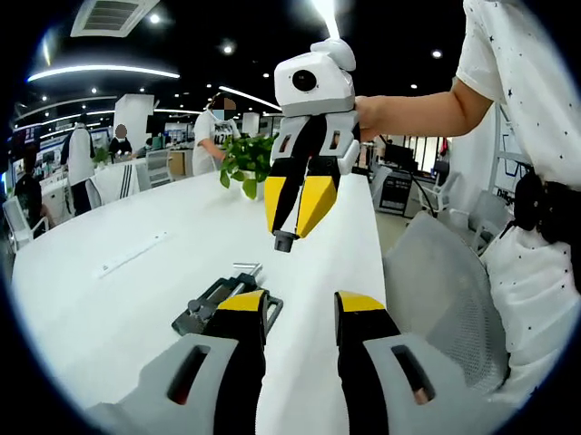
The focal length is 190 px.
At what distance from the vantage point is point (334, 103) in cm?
16.2

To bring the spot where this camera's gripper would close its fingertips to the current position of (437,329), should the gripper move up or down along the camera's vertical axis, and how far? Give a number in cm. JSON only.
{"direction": "down", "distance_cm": 12.3}

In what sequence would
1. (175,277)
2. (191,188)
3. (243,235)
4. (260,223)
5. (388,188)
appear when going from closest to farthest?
(175,277)
(243,235)
(260,223)
(191,188)
(388,188)

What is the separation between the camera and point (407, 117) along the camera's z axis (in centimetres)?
22.0

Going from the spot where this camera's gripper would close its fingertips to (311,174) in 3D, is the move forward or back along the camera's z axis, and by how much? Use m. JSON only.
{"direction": "forward", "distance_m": 0.034}

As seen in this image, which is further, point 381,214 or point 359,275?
point 381,214

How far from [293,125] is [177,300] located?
34.4cm

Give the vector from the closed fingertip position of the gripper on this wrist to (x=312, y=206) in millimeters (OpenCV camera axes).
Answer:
(8, -61, 22)

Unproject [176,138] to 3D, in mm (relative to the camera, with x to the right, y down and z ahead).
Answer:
(-3956, -2367, 5080)

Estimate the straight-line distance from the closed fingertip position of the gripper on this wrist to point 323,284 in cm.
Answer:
27.7

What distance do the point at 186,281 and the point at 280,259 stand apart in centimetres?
22.4

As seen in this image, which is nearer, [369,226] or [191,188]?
[369,226]

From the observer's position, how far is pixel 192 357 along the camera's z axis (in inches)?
1.84

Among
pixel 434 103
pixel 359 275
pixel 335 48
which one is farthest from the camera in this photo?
pixel 359 275

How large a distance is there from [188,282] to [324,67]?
41.4cm

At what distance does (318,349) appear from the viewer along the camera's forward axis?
226 millimetres

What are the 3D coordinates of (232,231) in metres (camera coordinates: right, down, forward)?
(-0.194, 0.064, 0.554)

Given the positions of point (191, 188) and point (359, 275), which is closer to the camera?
point (359, 275)

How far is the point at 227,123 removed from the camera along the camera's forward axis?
161.1 cm

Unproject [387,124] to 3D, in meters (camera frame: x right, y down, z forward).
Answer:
(0.126, -0.120, 0.229)

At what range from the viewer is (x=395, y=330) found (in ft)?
0.210

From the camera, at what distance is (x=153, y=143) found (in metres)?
3.028

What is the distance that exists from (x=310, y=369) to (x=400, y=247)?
35.0 cm

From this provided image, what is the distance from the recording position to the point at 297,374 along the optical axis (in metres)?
0.184

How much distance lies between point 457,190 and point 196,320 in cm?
279.6

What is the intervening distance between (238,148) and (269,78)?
4.857 meters

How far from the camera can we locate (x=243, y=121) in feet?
18.194
